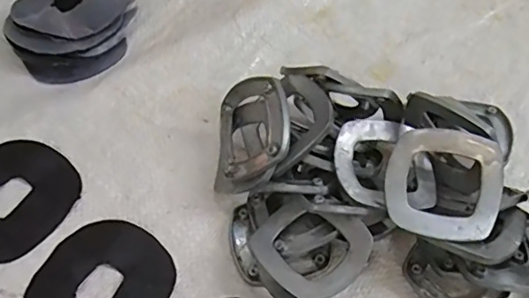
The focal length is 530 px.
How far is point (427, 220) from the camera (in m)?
0.281
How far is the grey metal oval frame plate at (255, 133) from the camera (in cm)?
33.0
